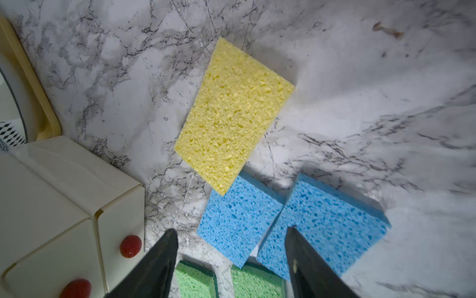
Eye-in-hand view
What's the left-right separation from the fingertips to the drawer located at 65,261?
Left 0.193 m.

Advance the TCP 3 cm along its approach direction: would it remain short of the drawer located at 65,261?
Yes.

